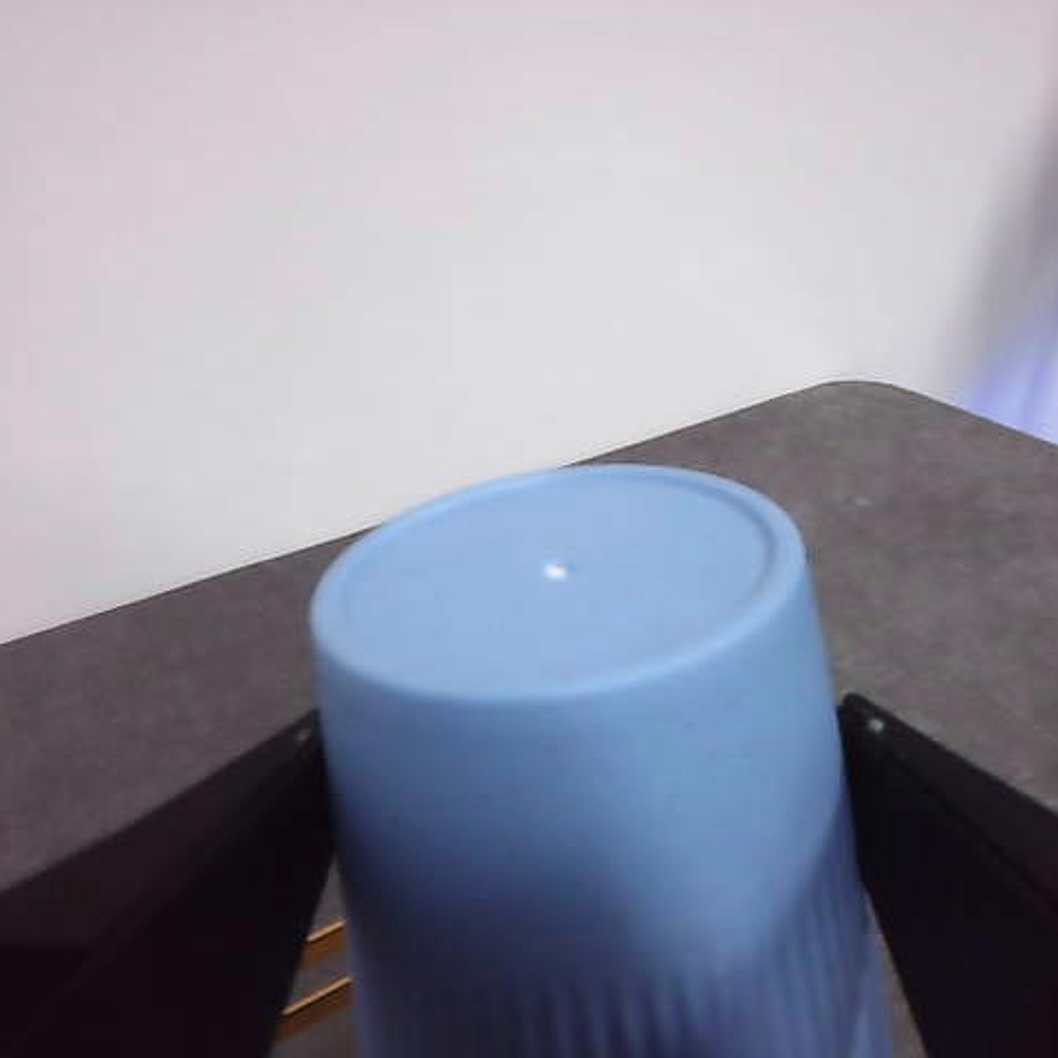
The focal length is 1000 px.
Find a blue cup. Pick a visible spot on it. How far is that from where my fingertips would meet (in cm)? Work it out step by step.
Where the fingertips would meet: pixel (590, 732), depth ≈ 13.3 cm
Blue cup: pixel (598, 843), depth ≈ 9.4 cm
Forward = object depth - fingertip depth = 9.4 - 13.3 = -3.9 cm
Right of the fingertips ≈ 0.1 cm
Down from the fingertips ≈ 0.3 cm
Distance = √(forward² + right² + down²) = √((-3.9)² + 0.1² + 0.3²) = 3.9 cm
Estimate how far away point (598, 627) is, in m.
0.099
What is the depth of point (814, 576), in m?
0.616
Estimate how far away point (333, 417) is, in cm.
61.0
